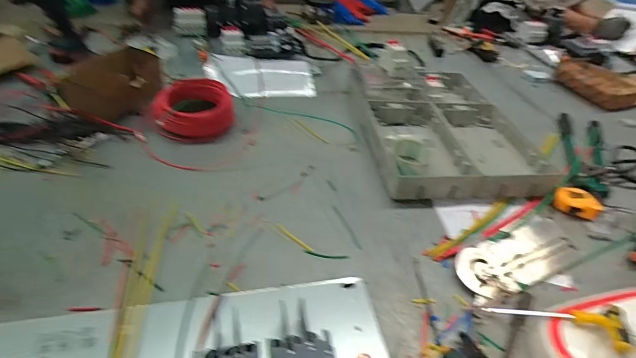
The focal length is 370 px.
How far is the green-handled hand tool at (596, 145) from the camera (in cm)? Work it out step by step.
Opposite edges: (592, 120), (602, 200)
Physical size across the view ~ 19.6 cm
Apparent size = sqrt((602 - 592)**2 + (200 - 120)**2) = 81 px
Depth = focal length * physical size / apparent size = 370 * 19.6 / 81 = 89.5 cm
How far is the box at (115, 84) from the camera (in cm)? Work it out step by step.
Opposite edges: (63, 101), (158, 58)
Physical size across the view ~ 26.1 cm
Apparent size = sqrt((158 - 63)**2 + (101 - 58)**2) = 104 px
Depth = focal length * physical size / apparent size = 370 * 26.1 / 104 = 92.9 cm
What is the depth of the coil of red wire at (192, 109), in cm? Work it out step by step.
Opposite edges: (150, 109), (234, 110)
Physical size across the view ~ 20.3 cm
Apparent size = sqrt((234 - 150)**2 + (110 - 109)**2) = 84 px
Depth = focal length * physical size / apparent size = 370 * 20.3 / 84 = 89.4 cm
